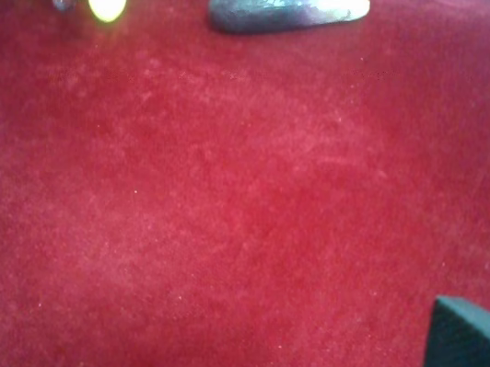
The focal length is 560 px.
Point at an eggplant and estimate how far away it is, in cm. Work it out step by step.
Position in the image: (287, 11)
Endpoints: (209, 14), (366, 14)
Span in pixels = 366 − 209 = 157 px
True span ≈ 15.3 cm
Depth = focal length × true span / span in pixels = 560 × 15.3 / 157 = 54.6 cm
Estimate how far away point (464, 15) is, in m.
0.564
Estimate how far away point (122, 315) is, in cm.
39.9
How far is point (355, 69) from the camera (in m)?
0.527
